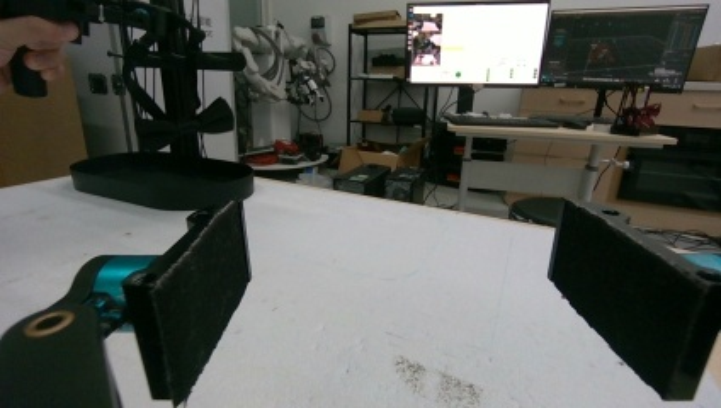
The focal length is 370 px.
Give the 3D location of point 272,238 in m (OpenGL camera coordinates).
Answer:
(-0.091, -0.037, -0.386)

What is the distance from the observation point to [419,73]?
5.662 ft

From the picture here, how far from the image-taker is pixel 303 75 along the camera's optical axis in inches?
119.88

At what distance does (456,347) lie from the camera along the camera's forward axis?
235 millimetres

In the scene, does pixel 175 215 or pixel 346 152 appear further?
pixel 346 152

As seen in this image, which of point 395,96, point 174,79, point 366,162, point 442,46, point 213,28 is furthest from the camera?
point 395,96

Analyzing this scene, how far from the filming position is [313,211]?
469mm

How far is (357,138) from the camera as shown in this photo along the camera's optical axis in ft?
11.645

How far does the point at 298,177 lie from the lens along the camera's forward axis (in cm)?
300.9

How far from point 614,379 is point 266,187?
1.544ft

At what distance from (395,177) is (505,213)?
0.940 meters

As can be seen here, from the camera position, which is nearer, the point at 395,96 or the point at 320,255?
the point at 320,255

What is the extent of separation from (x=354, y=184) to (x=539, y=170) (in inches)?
35.89

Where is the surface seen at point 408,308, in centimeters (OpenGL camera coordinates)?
(3.6, -7.8, -27.4)

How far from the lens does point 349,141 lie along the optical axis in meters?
3.405

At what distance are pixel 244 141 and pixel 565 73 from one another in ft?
7.890

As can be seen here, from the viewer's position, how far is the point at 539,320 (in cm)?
26.3

